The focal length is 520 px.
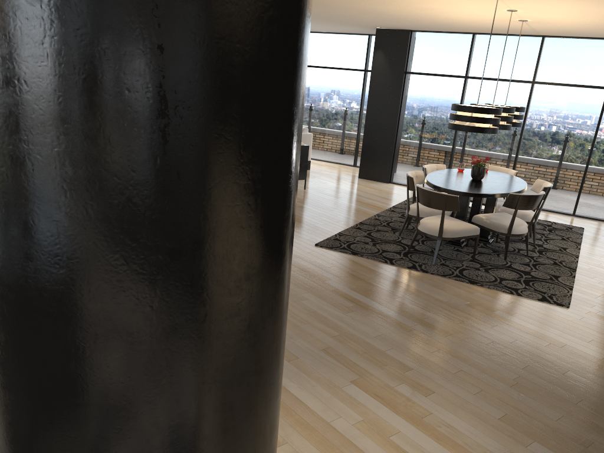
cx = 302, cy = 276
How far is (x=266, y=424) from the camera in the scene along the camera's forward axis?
1361mm

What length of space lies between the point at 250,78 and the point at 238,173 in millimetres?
180

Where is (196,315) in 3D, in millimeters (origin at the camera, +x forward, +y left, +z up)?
(1111, 226, -84)

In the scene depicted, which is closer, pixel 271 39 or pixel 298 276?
pixel 271 39

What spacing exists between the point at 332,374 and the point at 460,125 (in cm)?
344

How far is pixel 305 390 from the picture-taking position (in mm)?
3269

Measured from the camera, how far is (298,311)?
4.35 m

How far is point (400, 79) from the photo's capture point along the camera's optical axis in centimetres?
951

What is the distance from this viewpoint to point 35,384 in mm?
1150

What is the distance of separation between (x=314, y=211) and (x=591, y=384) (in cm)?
470

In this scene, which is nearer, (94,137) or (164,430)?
(94,137)

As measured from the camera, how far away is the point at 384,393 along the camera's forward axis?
331cm

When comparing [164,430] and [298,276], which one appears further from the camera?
[298,276]

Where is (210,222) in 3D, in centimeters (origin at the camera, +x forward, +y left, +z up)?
(105, 18, 11)

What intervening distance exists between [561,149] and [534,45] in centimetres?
173

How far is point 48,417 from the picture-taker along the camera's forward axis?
1.18 metres

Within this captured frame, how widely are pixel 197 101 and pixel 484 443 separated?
263cm

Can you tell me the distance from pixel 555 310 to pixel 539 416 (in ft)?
6.32

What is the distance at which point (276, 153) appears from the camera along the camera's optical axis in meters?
1.08

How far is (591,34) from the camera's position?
763 centimetres

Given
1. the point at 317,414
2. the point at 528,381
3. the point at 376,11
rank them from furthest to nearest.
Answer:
the point at 376,11 > the point at 528,381 > the point at 317,414

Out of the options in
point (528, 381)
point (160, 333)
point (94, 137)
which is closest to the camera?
point (94, 137)

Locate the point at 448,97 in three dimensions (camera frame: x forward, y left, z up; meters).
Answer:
(9.29, -2.61, 3.20)
